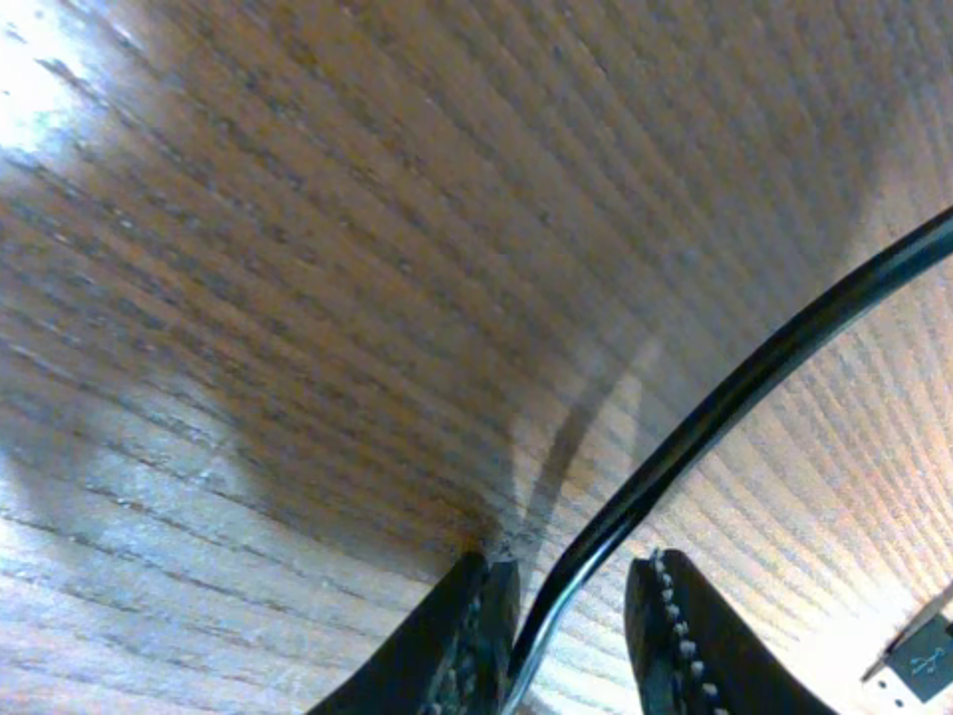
[INFO] tool tip to the small plug located at <930, 658> (millimeters): 149
